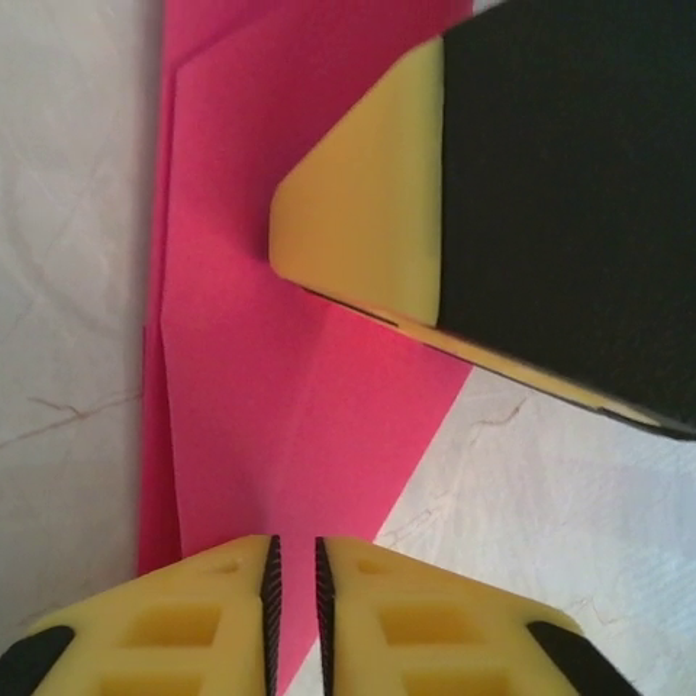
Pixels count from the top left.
left-right and up-down from the gripper's centerline to the pink paper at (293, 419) (mm; count right and down as positive) = -1, -12
remaining stroke from the fingertips to the pink paper (mm) = 25
